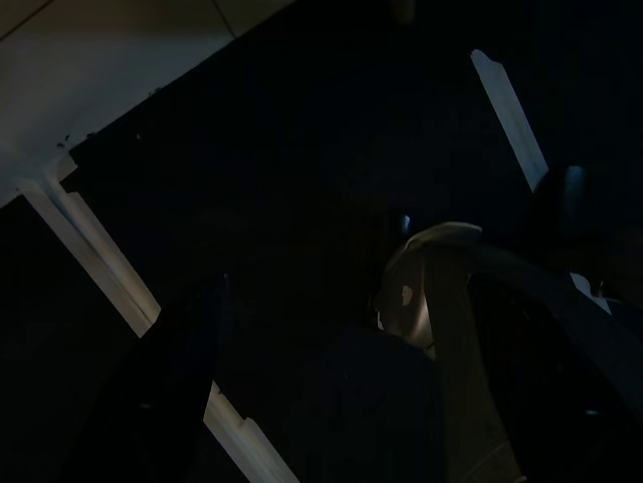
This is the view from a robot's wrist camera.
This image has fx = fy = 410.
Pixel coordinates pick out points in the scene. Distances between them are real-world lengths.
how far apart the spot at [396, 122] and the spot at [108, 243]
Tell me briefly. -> About 47.4 centimeters apart.
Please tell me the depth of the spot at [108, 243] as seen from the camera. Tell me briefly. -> 61.9 centimeters.
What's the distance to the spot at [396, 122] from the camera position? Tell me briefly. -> 58.8 centimeters from the camera.
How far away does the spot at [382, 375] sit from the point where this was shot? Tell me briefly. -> Somewhere near 64.7 centimeters.
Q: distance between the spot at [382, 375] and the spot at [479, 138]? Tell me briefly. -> Somewhere around 39.4 centimeters.
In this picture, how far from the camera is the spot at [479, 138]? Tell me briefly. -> The spot at [479, 138] sits about 58.4 centimeters away.
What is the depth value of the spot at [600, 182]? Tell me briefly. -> The depth is 59.9 centimeters.
